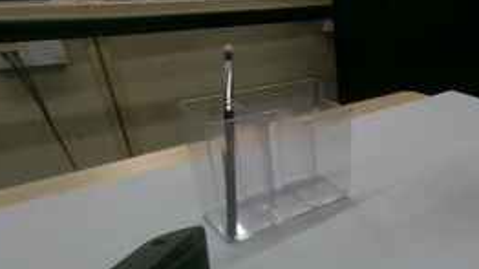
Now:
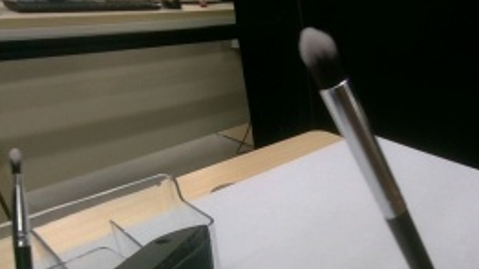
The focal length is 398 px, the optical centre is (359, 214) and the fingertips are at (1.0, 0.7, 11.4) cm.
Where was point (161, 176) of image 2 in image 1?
[313, 80]
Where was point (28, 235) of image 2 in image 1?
[232, 100]
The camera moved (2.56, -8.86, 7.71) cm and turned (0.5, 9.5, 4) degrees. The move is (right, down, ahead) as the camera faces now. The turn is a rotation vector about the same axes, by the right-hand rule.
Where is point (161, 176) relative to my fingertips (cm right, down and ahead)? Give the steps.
Same point in image 1: (313, 80)
Lens distortion: small
With the camera's turn undone = (313, 80) rotated by (-0.5, -9.5, -4) degrees = (235, 85)
Shift in y = 85 - 176 = -91 px
Pixels from centre = 85 - 214 = -129 px
Depth = (focal length × move down - pixels from centre × move ahead) / shift = (398 × (-8.86) - (-129) × 7.71) / (-91) = (-3526.28 - (-994.59)) / (-91) = -2531.69 / (-91) = 27.8 cm
Right of the camera = (x - centre x) × depth / focal length = (161 - 359) × 27.8 / 398 = -13.8 cm
Down from the camera = (y - centre y) × depth / focal length = (176 - 214) × 27.8 / 398 = -2.7 cm
From the fingertips = (right, down, depth) - fingertips = (-13.8, -2.7, 27.8) - (1.0, 0.7, 11.4) = (-14.8, -3.4, 16.4) cm
Between the fingers? no
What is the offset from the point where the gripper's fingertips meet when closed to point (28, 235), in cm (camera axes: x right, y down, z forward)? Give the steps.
Same point in image 1: (232, 100)
Lens distortion: small
With the camera's turn undone = (232, 100) rotated by (-0.5, -9.5, -4) degrees = (147, 108)
Shift in y = 108 - 235 = -127 px
Pixels from centre = 108 - 214 = -106 px
Depth = (focal length × move down - pixels from centre × move ahead) / shift = (398 × (-8.86) - (-106) × 7.71) / (-127) = (-3526.28 - (-817.26)) / (-127) = -2709.02 / (-127) = 21.3 cm
Right of the camera ≈ -17.9 cm
Down from the camera ≈ 1.1 cm
From the fingertips = (right, down, depth) - fingertips = (-17.9, 1.1, 21.3) - (1.0, 0.7, 11.4) = (-18.9, 0.4, 9.9) cm
Between the fingers? no
